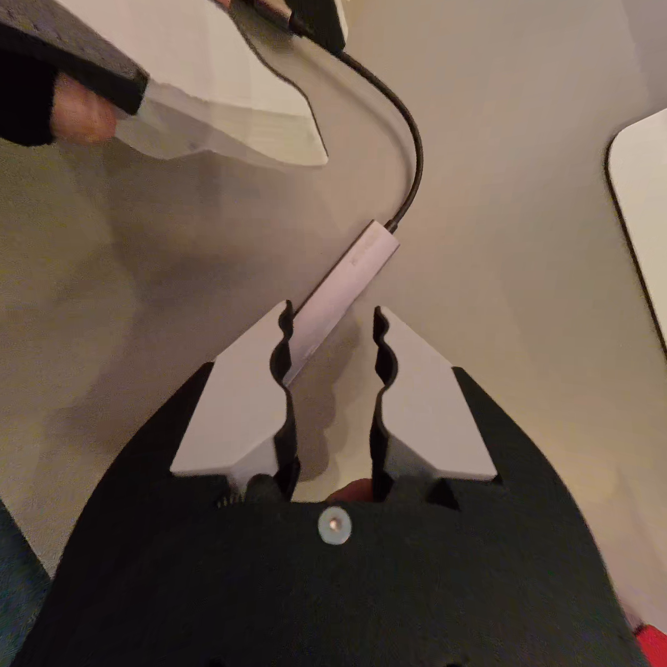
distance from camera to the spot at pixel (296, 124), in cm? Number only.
8.1

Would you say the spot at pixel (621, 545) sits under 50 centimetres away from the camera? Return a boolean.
True

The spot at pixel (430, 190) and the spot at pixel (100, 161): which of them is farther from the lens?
spot at pixel (430, 190)

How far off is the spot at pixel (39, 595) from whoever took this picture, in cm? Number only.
16.2

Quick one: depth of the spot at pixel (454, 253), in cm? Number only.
17.9

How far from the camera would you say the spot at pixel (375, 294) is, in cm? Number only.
16.7

